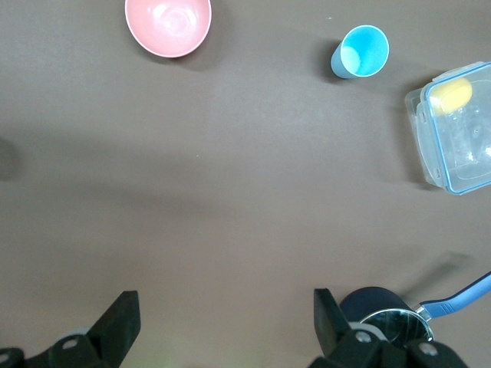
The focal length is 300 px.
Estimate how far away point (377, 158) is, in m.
0.575
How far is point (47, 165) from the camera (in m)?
0.553
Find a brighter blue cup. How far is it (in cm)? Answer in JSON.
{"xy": [360, 57], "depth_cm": 52.8}
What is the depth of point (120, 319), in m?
0.126
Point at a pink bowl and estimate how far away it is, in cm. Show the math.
Location: (169, 28)
Edge pixels: (130, 28), (209, 28)
Size in pixels = 209 - 130 = 79 px
Physical size ≈ 12.6 cm
Depth = focal length · physical size / size in pixels = 300 · 12.6 / 79 = 47.8 cm
